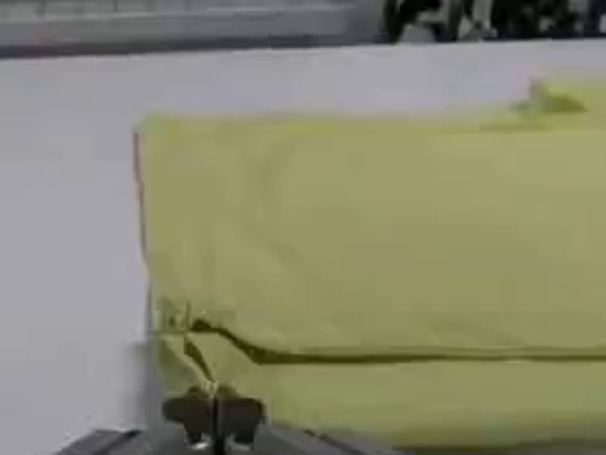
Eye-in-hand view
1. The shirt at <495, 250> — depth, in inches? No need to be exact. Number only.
14
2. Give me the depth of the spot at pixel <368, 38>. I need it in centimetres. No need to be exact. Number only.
109
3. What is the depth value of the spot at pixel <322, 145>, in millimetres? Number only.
433
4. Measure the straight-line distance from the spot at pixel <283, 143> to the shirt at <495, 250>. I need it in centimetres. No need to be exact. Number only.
14
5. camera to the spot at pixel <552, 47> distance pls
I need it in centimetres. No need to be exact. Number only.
71
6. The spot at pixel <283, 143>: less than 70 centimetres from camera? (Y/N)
Y
